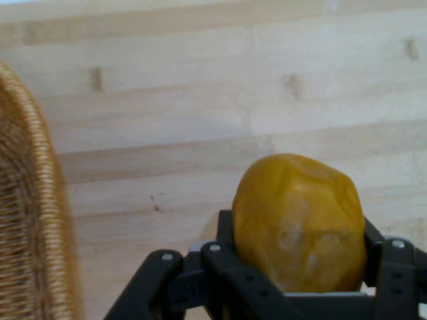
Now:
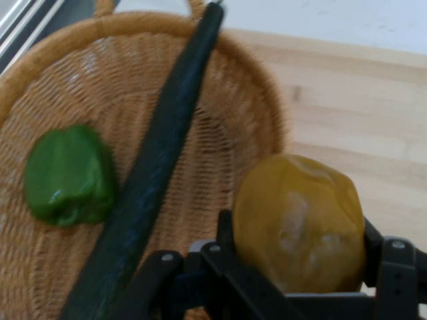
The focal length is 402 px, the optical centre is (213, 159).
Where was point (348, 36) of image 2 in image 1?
out of view
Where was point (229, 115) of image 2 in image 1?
[2, 140]
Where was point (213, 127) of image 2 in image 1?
out of view
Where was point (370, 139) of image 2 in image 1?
[201, 119]
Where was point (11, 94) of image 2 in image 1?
out of view
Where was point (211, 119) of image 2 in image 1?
out of view
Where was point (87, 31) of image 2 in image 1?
out of view
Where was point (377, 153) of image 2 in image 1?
[212, 135]
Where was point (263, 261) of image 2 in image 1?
moved
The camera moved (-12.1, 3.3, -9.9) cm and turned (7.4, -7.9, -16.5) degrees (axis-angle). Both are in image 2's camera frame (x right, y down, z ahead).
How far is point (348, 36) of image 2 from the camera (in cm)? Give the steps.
In image 1: out of view, so can't triangulate
Depth ≈ 47.7 cm
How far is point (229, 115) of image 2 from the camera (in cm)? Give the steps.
In image 1: (2, 140)
Lens distortion: small
Corrected for the turn = (2, 140) rotated by (-7.4, 7.9, 16.5) degrees = (75, 143)
Disparity in x = 75 - 229 = -154 px
Pixels from centre = 75 - 213 = -138 px
Depth = (focal length * move right - pixels from centre * move ahead) / disparity = (402 * (-12.1) - (-138) * (-9.9)) / (-154) = (-4864.2 - 1366.2) / (-154) = -6230.4 / (-154) = 40.5 cm
